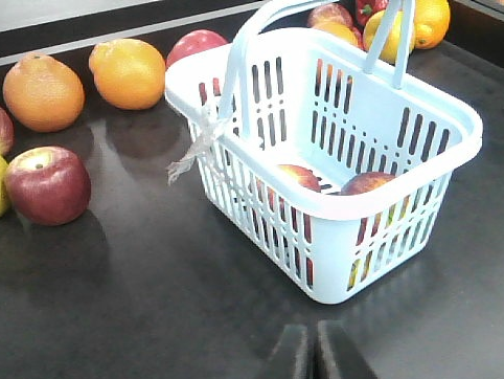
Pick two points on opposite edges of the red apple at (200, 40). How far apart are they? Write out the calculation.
Physical size ≈ 7.2 cm
Endpoints: (169, 53), (218, 34)
Apparent size = √((218 − 169)² + (53 − 34)²) = 53 px
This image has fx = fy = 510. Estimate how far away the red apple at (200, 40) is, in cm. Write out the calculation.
Distance = focal length × physical size / apparent size = 510 × 7.2 / 53 = 69.3 cm
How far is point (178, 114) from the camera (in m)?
0.719
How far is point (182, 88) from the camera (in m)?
0.468
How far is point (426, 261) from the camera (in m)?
0.525
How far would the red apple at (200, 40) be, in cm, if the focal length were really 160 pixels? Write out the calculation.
Distance = focal length × physical size / apparent size = 160 × 7.2 / 53 = 21.7 cm
